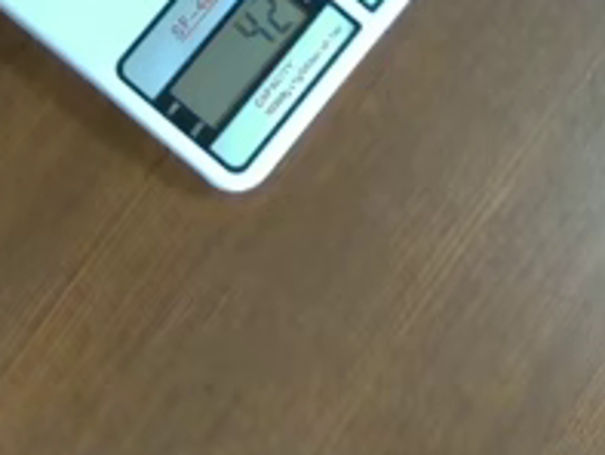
i need the depth for the surface at x=302, y=152
35.4cm.
Measure the straight-line distance from the surface at x=459, y=136 to the surface at x=161, y=352.
Around 13.0cm.
Find the distance between the surface at x=413, y=235 and the camera.
Close to 35.9cm.
Looking at this photo, what's the depth of the surface at x=161, y=352?
34.4cm, roughly.
I want to know how far the surface at x=413, y=235 is from the surface at x=105, y=38.
roughly 12.7cm
Where along the depth axis is the surface at x=459, y=136, counting from the camera?
Close to 36.3cm.
Work out how far the surface at x=105, y=38 is from the camera's viewpoint.
Close to 32.4cm.
Report the depth value at the surface at x=198, y=287.
Looks like 34.7cm.
